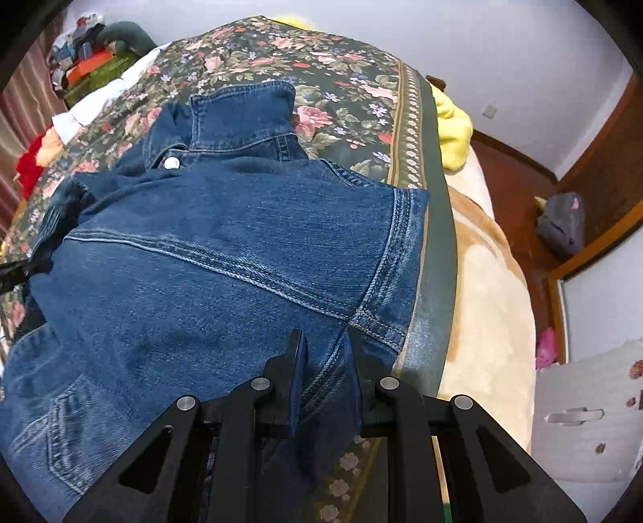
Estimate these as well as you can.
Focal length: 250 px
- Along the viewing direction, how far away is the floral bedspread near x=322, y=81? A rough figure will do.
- That's 28 cm.
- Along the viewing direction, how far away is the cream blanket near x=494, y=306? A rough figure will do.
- That's 16 cm.
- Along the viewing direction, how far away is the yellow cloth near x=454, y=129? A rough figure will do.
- That's 29 cm.
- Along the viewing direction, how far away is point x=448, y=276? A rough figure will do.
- That's 16 cm.
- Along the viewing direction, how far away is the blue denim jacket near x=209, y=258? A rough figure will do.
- That's 13 cm.
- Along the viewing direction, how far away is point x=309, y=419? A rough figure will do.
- That's 10 cm.
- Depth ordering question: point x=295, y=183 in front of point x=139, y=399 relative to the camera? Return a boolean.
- false
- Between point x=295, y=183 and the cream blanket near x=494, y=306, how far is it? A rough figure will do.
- Roughly 18 cm.
